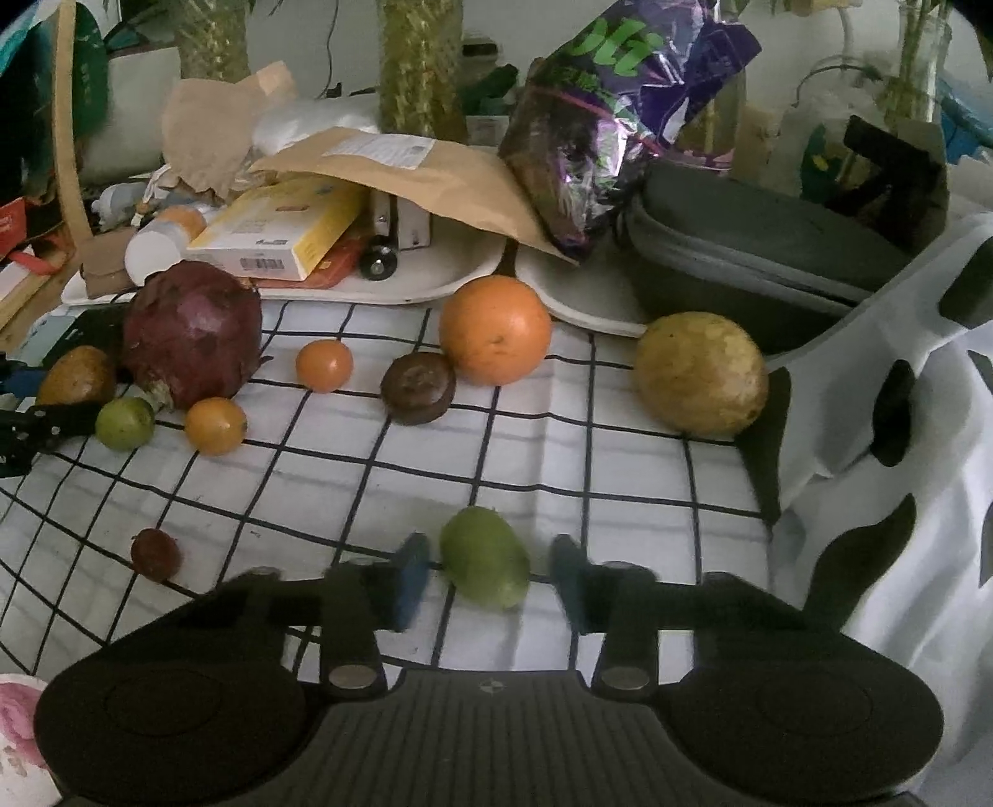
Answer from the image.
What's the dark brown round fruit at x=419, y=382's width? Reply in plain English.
The estimated width of the dark brown round fruit at x=419, y=382 is 3.4 centimetres.
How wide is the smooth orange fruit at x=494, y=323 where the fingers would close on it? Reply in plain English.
For the smooth orange fruit at x=494, y=323, the width is 4.7 centimetres.
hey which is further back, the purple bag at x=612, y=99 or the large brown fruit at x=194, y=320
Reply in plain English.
Of the purple bag at x=612, y=99 and the large brown fruit at x=194, y=320, the more distant from the viewpoint is the purple bag.
